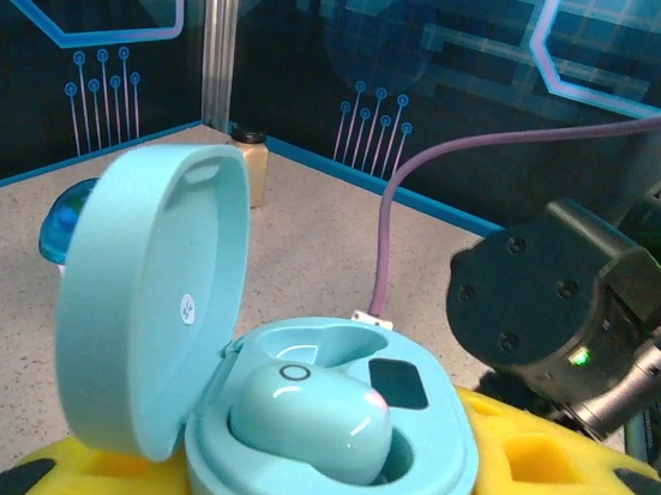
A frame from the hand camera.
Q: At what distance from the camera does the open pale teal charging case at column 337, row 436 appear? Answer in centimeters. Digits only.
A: 5.4
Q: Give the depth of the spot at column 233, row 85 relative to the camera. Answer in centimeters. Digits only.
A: 85.4
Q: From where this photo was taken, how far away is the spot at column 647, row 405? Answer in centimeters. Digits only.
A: 21.2
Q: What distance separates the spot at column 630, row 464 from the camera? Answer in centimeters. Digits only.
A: 6.2
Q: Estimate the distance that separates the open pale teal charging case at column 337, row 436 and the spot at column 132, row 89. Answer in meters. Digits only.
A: 0.772
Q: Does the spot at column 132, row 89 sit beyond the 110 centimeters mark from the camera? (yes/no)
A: No.
